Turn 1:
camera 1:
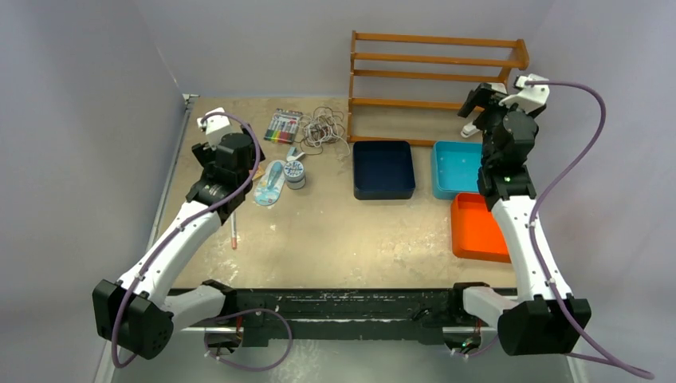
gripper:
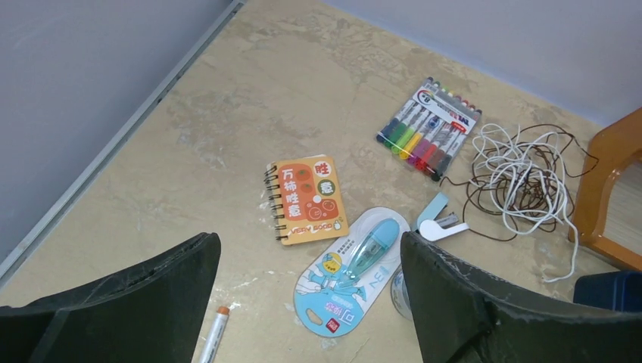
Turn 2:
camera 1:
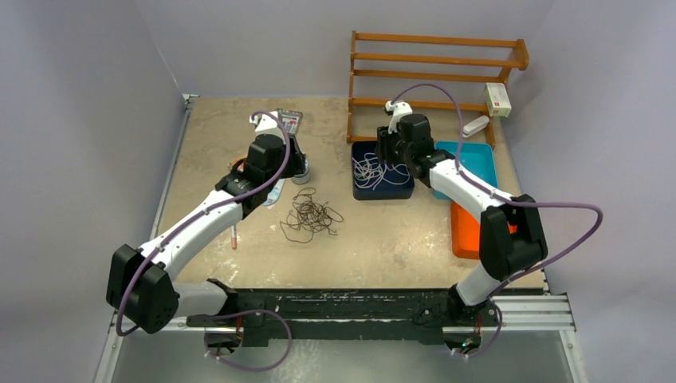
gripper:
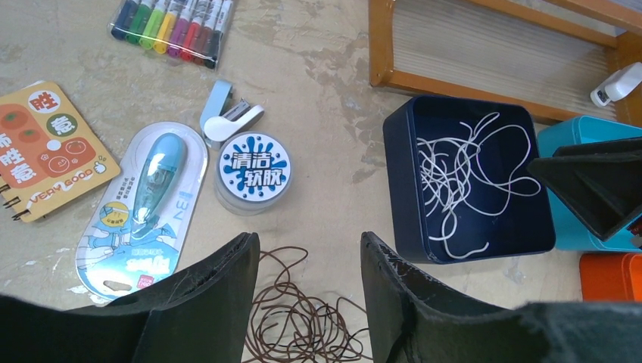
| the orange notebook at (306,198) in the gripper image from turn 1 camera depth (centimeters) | 38.9 |
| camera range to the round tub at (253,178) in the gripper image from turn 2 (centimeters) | 26.8 |
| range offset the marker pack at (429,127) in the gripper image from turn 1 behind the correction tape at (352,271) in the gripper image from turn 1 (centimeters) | 8.7 |
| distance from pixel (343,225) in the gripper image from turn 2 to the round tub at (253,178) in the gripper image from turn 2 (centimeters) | 13.1 |
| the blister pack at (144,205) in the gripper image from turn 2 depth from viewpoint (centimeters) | 28.5 |
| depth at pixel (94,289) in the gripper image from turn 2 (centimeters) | 27.3 |
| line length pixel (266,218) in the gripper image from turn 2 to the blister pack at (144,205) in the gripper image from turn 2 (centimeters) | 11.2 |
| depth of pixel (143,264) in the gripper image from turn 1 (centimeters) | 9.9 |
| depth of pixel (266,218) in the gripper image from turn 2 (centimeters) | 33.4 |
